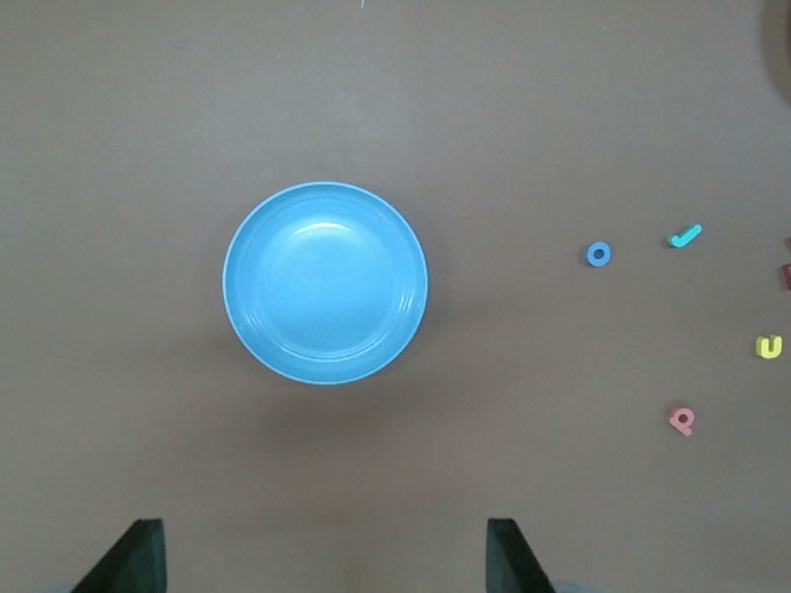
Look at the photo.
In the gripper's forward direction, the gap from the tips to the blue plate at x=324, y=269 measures 38.7 centimeters.
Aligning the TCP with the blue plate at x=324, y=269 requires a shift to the left.
